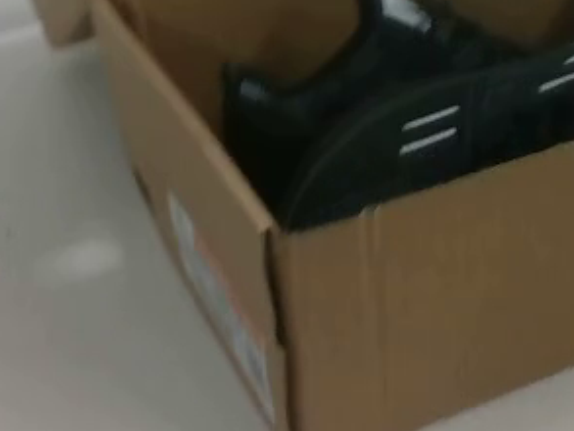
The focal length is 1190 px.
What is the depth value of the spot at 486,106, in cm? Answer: ~49.3 cm
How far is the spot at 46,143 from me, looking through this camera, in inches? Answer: ~27.0 in
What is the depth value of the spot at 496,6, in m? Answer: ~0.651 m
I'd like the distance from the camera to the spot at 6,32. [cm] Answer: ~80.3 cm
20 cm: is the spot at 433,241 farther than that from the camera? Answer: Yes
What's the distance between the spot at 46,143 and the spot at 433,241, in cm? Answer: ~32.9 cm
